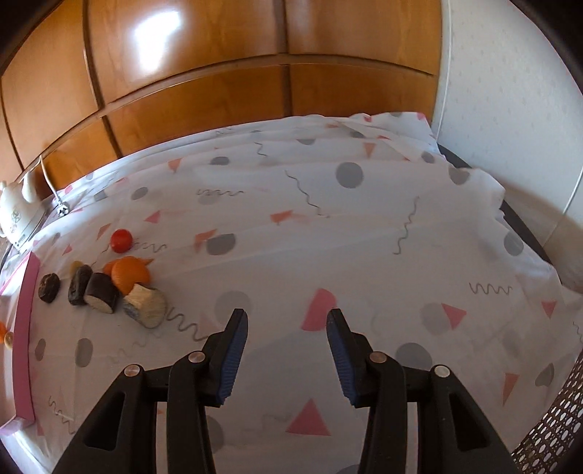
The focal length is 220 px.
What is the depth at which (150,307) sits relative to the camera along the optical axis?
147mm

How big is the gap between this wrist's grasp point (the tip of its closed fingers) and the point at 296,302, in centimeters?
3.9

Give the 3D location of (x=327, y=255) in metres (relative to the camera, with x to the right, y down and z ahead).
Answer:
(0.036, 0.001, 0.195)

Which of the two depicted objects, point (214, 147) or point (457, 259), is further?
point (214, 147)

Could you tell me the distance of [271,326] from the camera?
0.512ft

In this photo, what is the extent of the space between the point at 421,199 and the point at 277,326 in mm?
203

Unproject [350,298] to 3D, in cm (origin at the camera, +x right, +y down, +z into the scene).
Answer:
(5.0, 3.4, 16.7)

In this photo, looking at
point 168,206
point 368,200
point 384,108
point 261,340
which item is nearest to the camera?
point 261,340

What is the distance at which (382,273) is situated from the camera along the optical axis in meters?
0.179

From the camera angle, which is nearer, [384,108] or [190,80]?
[190,80]

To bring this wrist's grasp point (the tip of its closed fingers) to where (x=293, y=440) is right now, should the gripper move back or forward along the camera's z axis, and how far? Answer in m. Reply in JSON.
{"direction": "back", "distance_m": 0.028}

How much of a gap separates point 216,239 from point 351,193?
0.501 ft

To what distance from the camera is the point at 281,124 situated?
385 mm

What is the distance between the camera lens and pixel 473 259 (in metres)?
0.179

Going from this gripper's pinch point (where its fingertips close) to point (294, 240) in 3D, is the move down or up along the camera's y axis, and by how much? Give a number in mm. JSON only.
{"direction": "up", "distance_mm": 50}

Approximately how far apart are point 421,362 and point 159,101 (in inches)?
21.43

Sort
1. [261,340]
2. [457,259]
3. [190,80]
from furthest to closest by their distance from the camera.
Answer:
[190,80] → [457,259] → [261,340]

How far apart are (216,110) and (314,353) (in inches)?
17.32

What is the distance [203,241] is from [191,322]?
90mm

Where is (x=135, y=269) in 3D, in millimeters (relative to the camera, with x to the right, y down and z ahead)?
(-133, 14, 165)

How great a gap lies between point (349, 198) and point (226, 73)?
0.336 m

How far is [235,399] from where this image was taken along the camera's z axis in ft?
0.397

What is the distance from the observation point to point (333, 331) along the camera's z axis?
0.339 feet

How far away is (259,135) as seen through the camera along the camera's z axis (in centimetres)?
36.8

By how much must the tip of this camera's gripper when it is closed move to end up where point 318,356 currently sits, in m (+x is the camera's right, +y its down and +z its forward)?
(0.020, 0.032, 0.010)

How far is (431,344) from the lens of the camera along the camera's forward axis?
13.4 cm
